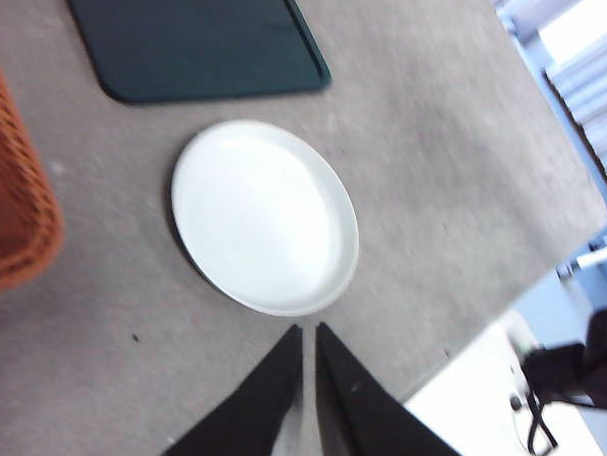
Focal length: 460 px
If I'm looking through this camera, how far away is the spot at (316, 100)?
52.9 cm.
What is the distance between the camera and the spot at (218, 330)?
35.7 cm.
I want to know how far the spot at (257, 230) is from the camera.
41.0 cm.
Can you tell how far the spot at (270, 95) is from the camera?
49.0 cm.
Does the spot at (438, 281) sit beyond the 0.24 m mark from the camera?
Yes.
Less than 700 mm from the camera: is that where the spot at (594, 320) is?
Yes.
